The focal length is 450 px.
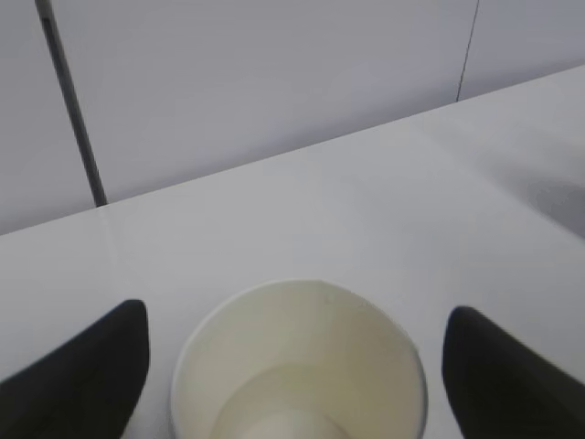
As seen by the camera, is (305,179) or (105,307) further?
(305,179)

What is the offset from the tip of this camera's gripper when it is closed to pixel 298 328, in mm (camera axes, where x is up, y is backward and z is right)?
(-13, -42, 0)

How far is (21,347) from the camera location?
23.3cm

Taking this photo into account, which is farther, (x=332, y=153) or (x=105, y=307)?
(x=332, y=153)

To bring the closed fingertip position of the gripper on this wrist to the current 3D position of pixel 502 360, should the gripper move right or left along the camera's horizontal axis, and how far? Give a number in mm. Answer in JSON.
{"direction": "right", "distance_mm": 40}

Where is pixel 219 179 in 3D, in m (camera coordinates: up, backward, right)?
(0.020, -0.365, -0.059)

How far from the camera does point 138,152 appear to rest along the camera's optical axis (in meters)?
0.340

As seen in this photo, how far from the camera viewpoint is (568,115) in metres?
0.466

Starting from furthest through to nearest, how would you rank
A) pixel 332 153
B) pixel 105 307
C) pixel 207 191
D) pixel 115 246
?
1. pixel 332 153
2. pixel 207 191
3. pixel 115 246
4. pixel 105 307

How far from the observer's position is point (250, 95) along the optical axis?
1.206ft

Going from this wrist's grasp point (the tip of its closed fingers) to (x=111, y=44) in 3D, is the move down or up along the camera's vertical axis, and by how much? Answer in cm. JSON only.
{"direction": "up", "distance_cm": 13.5}

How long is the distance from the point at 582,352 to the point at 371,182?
0.595 ft

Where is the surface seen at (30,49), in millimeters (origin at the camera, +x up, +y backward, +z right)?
(92, -270, -156)

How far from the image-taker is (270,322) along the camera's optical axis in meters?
0.160

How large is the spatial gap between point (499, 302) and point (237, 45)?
9.87 inches

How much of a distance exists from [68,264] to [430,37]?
1.235ft

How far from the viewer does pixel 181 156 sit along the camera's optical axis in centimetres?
36.1

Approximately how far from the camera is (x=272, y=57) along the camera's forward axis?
36.0 centimetres

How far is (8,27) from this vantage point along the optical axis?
0.852 feet

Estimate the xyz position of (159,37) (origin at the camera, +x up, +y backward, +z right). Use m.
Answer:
(0.113, -0.306, -0.090)

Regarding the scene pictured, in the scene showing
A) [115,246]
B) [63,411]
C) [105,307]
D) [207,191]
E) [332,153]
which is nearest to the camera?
[63,411]

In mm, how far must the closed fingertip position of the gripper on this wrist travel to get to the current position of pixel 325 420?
103

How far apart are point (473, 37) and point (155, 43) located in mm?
335

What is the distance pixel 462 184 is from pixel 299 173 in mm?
130

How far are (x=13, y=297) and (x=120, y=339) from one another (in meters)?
0.202

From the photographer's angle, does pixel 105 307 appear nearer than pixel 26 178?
Yes

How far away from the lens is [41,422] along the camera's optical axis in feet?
0.235
